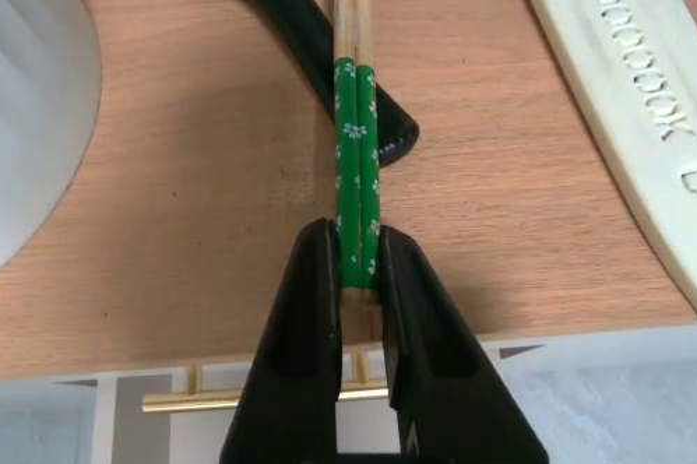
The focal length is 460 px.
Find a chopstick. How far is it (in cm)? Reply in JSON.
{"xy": [359, 167], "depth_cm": 13.4}
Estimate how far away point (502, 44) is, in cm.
16.4
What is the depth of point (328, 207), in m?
0.151
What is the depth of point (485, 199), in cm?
15.1
